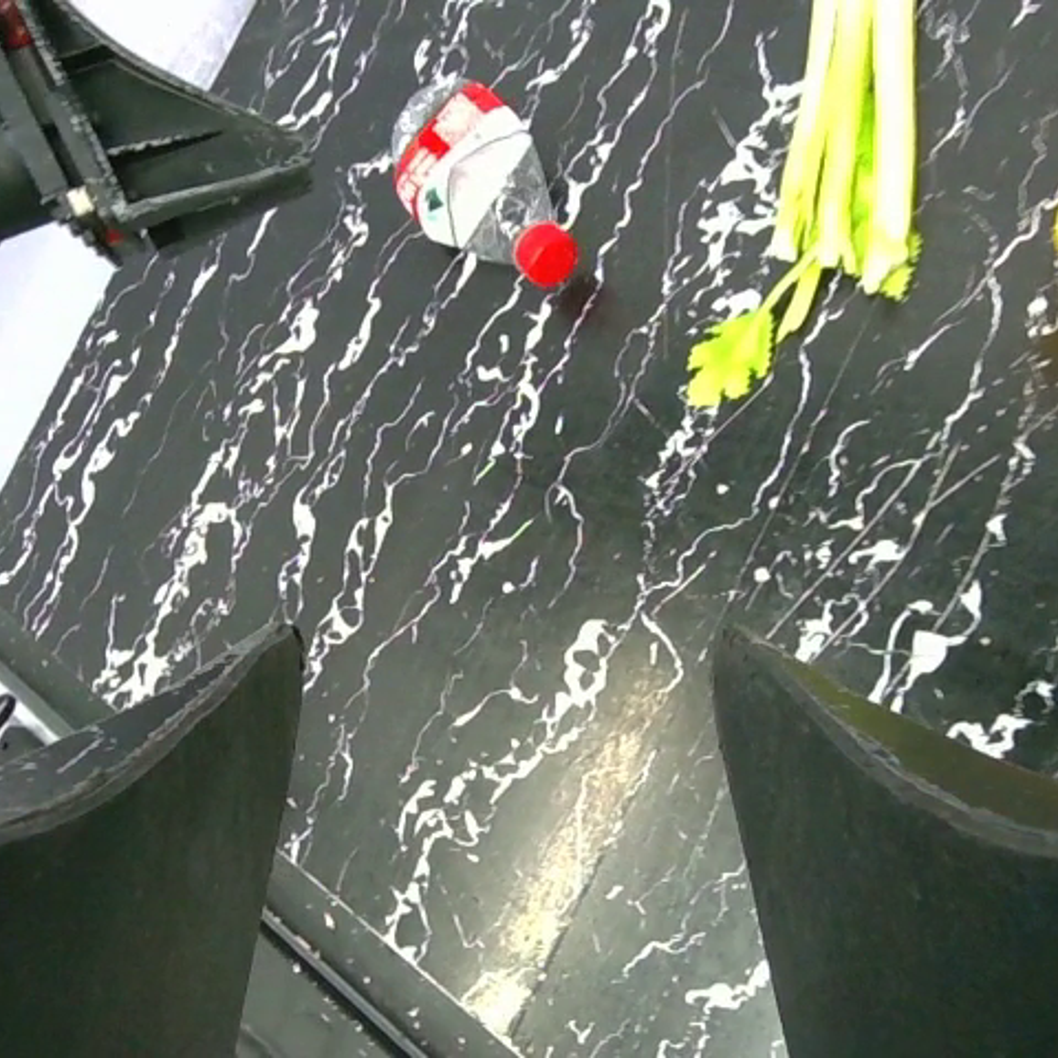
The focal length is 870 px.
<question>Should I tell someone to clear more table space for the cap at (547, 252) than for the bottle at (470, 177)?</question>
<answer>No</answer>
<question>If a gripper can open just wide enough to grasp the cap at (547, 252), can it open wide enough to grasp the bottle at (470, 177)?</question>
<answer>No</answer>
